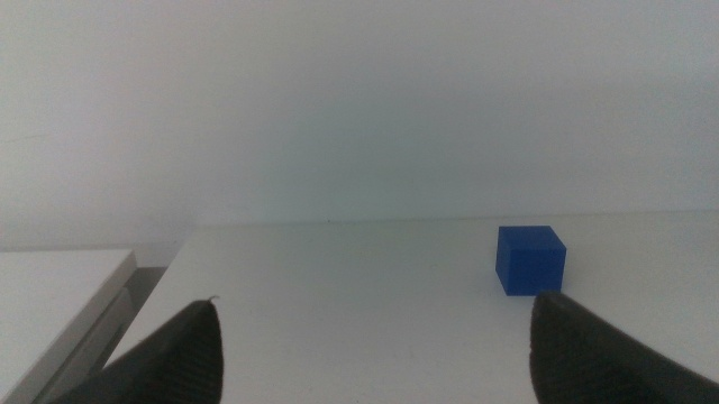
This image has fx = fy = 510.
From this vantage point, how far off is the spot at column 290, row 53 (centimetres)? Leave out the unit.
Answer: 57.2
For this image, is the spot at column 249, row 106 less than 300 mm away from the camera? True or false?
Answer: False.
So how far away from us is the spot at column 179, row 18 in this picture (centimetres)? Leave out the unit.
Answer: 55.8
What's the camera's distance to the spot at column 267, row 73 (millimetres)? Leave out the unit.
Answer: 580
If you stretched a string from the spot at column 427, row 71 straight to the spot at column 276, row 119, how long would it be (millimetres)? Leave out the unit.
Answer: 183
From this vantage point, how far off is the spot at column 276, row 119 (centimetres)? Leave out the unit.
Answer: 60.1
